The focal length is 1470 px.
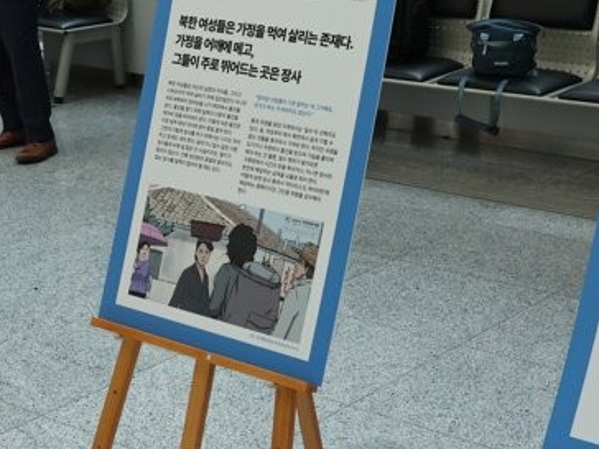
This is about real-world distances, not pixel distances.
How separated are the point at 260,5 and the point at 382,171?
11.9 ft

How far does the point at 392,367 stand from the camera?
14.0ft

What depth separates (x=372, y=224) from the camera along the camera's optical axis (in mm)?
5636

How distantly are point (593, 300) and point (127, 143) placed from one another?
15.0 feet

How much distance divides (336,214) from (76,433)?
1.39 meters

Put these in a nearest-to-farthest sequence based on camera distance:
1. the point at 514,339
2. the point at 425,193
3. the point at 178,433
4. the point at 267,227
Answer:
the point at 267,227 < the point at 178,433 < the point at 514,339 < the point at 425,193

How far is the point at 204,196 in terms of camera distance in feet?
9.40

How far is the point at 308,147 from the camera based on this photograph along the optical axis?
2.74 m

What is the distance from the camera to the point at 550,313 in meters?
4.75

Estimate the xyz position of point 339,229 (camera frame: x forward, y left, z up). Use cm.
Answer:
(271, -7, -1)

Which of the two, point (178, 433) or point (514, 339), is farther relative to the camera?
point (514, 339)

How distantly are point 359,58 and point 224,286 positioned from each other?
1.68ft

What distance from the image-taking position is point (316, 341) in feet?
8.97

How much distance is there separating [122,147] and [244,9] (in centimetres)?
395

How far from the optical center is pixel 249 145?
9.20 ft

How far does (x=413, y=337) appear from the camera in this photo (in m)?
4.51

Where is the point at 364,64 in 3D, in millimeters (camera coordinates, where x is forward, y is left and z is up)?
(2682, -115, 287)

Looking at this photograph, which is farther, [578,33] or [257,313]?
[578,33]

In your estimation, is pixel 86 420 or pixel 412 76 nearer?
pixel 86 420

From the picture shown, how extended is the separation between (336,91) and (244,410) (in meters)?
1.47

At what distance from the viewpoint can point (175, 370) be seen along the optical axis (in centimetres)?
422

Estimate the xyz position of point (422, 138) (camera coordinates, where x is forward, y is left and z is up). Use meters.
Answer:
(6.99, -0.56, 0.40)

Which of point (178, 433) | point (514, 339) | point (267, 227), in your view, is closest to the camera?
point (267, 227)
